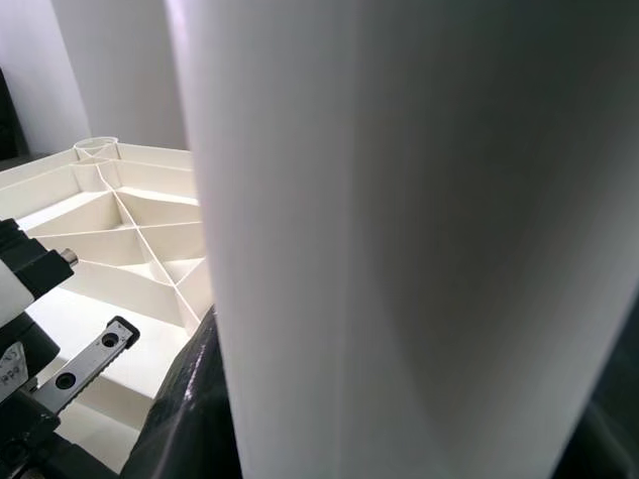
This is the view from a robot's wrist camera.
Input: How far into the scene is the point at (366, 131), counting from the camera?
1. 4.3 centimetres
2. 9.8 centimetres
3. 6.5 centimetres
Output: 1.
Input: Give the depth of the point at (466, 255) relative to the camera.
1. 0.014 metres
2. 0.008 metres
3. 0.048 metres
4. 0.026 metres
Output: 3.
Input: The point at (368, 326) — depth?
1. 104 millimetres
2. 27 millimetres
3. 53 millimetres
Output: 3.
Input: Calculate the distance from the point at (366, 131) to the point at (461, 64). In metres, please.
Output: 0.011 metres
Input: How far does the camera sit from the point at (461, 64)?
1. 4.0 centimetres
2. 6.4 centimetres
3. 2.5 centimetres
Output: 1.
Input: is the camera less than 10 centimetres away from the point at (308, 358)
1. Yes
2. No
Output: 1.
